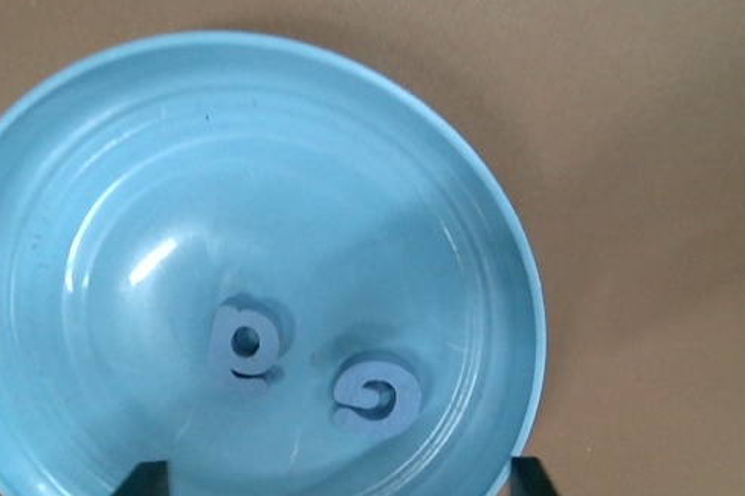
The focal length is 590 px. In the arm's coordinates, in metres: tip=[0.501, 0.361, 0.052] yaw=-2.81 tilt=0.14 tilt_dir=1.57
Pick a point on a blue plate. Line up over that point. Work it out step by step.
Blue plate: pixel (220, 257)
Going straight down, the gripper lands at: (352, 392)
Gap right in the picture ≈ -0.045 m
Gap up in the picture ≈ 0.047 m
Picture right, in the arm's axes = (cos(yaw), sin(yaw)) = (cos(-2.81), sin(-2.81)) = (-0.946, -0.326)
Picture up, in the arm's axes = (-sin(yaw), cos(yaw)) = (0.326, -0.946)
Move = gap right × picture right + gap up × picture up = -0.045 × (-0.946, -0.326) + 0.047 × (0.326, -0.946) = (0.058, -0.030) m
Goal = tip + move = (0.501, 0.361) + (0.058, -0.030) = (0.559, 0.331) m
Length of the move = √(0.058² + (-0.030)²) = 0.065 m
Lined up to begin with (within 0.02 m)? 0.065 ≥ 0.02, so no
